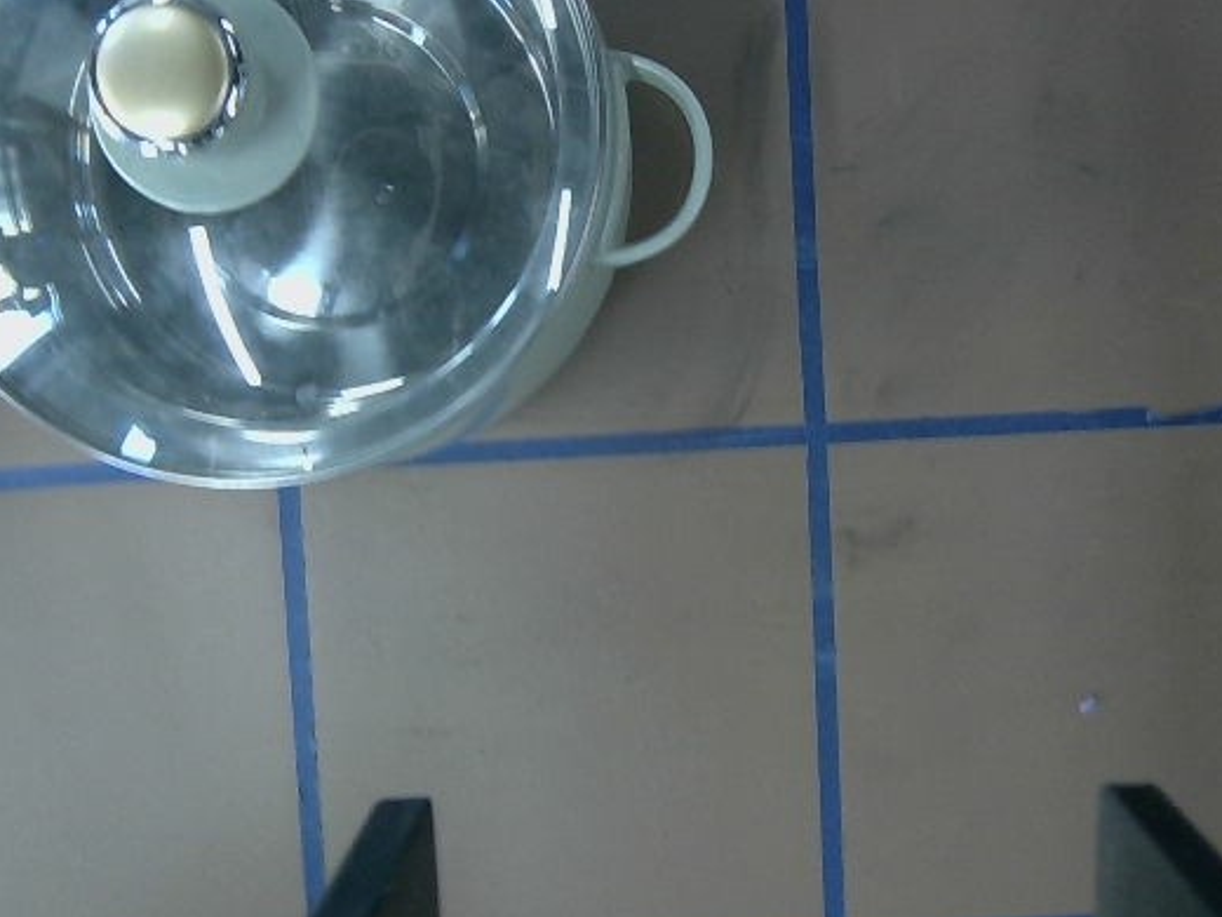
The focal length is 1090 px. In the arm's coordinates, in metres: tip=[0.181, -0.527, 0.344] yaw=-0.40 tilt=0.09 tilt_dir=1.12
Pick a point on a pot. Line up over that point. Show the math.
Pot: at (278, 128)
Going straight down, the gripper lands at: (704, 533)
Error right in the image ~ -0.126 m
Error up in the image ~ 0.143 m
Image right, in the arm's axes = (cos(yaw), sin(yaw)) = (cos(-0.40), sin(-0.40)) = (0.921, -0.389)
Image up, in the arm's axes = (-sin(yaw), cos(yaw)) = (0.389, 0.921)
Move = error right * image right + error up * image up = -0.126 * (0.921, -0.389) + 0.143 * (0.389, 0.921) = (-0.060, 0.181) m
Target = tip + move = (0.181, -0.527) + (-0.060, 0.181) = (0.121, -0.346) m
Distance to move = sqrt((-0.060)**2 + 0.181**2) = 0.191 m
Lined up already (within 0.02 m)? 0.191 >= 0.02, so no
